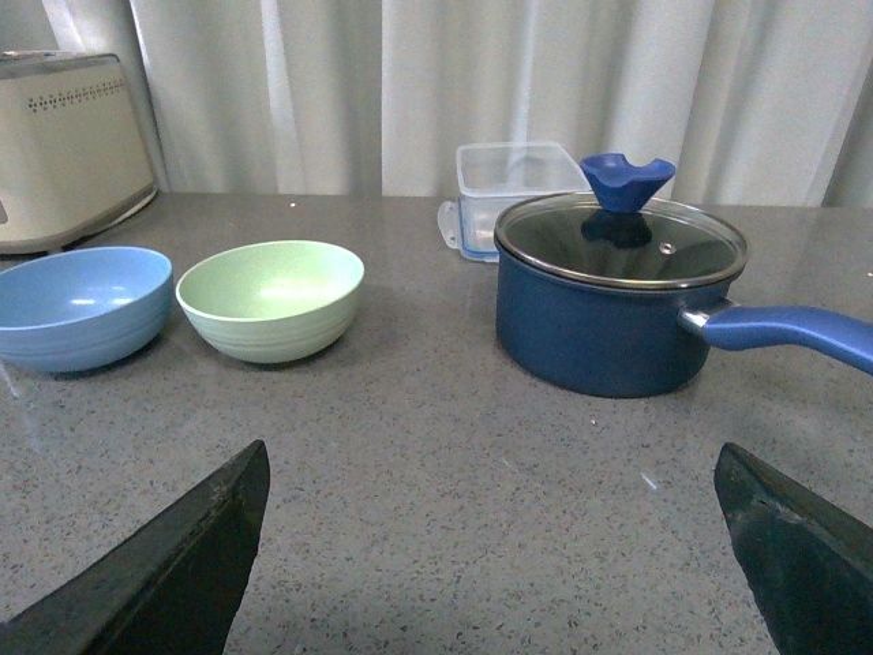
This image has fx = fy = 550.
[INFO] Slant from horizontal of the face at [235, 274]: 65°
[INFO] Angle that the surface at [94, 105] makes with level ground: 89°
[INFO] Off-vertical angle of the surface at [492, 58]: 3°
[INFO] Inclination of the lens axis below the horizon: 30°
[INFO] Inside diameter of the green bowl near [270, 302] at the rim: 13 cm
